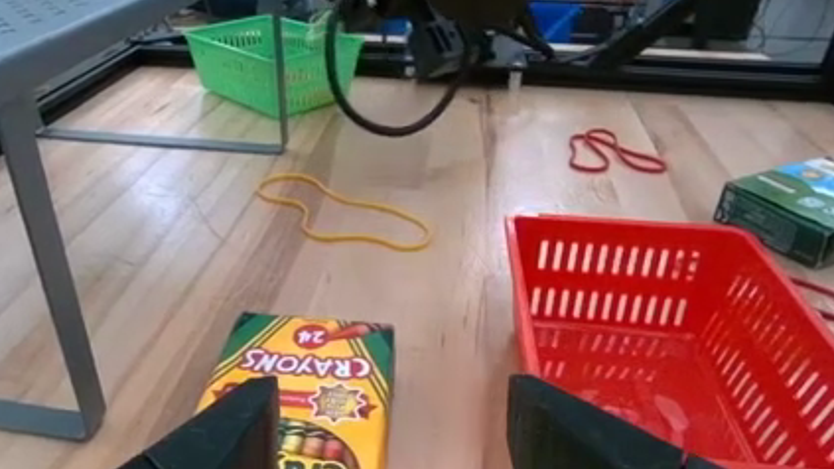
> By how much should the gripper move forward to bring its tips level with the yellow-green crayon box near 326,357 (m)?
0.149
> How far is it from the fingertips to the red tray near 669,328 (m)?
0.262
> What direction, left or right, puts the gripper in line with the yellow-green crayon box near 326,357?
left
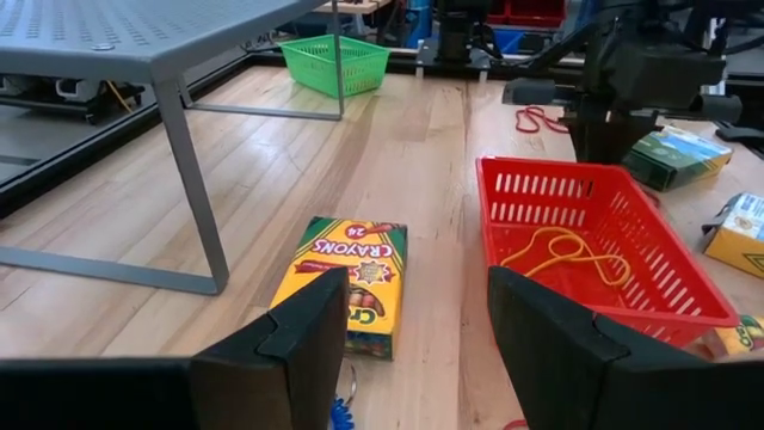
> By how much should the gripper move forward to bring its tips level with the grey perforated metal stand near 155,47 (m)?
0.107
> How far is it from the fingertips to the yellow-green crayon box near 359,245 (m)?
0.159
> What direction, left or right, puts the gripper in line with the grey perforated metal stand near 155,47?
left
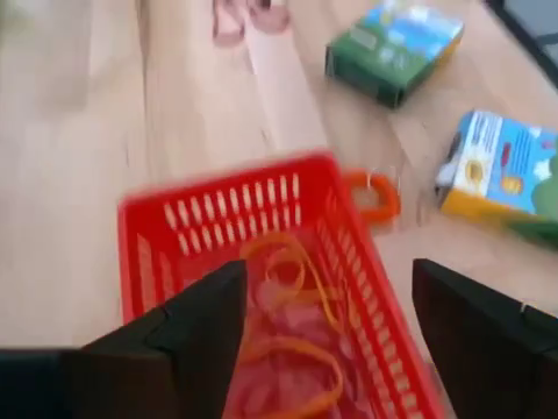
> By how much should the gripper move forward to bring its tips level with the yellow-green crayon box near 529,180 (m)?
0.128
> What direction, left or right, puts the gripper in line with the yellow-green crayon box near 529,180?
right
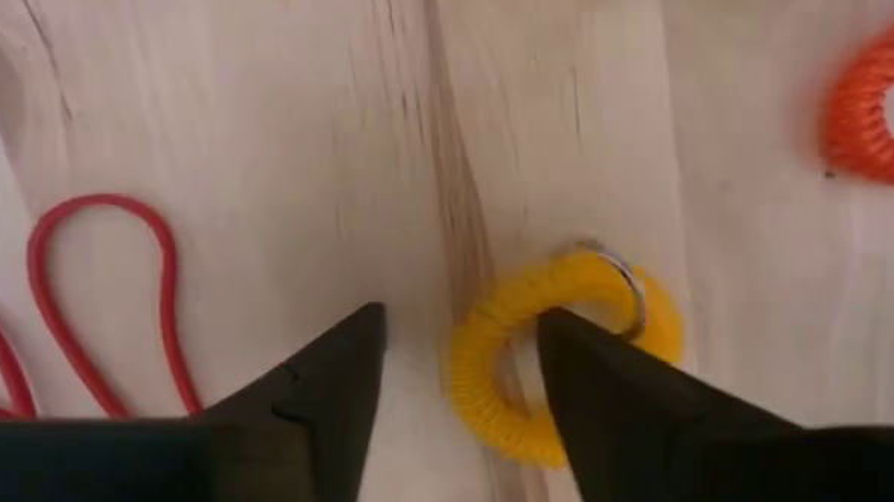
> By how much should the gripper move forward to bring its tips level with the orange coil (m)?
0.005
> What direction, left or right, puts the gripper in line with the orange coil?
right
